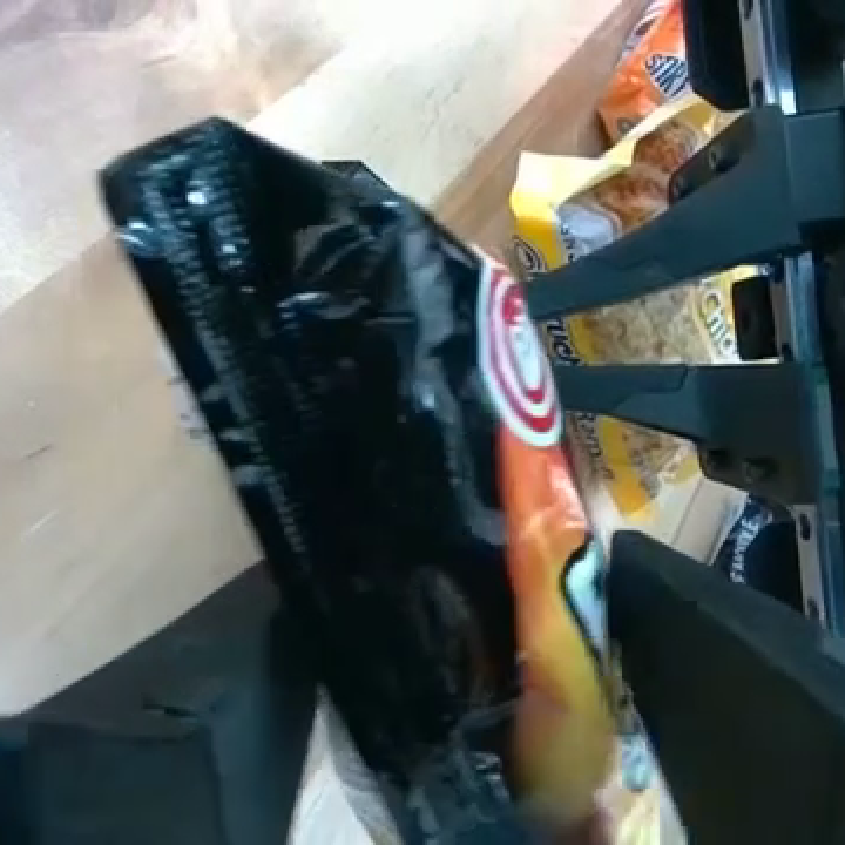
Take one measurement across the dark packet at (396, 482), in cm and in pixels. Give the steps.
True size ≈ 3.9 cm
Edges: (261, 541), (559, 413)
Size in the image = √((559 − 261)² + (541 − 413)²) = 324 px
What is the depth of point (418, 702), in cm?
8.6
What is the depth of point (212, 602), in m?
0.08
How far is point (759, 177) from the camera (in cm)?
15.2
